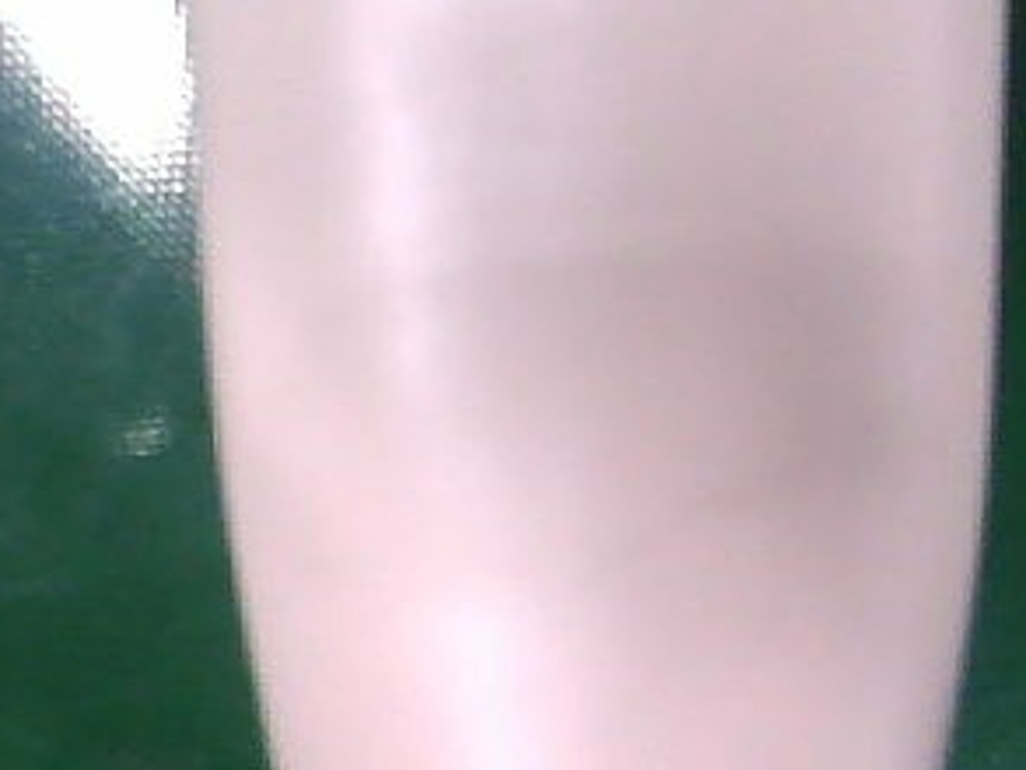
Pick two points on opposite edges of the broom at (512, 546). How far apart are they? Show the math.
Actual size ≈ 3.9 cm
Endpoints: (232, 546), (978, 546)
Size in pixels = 978 - 232 = 746 px
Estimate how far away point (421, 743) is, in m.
0.080
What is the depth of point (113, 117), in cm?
14.5
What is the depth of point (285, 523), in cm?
8.4
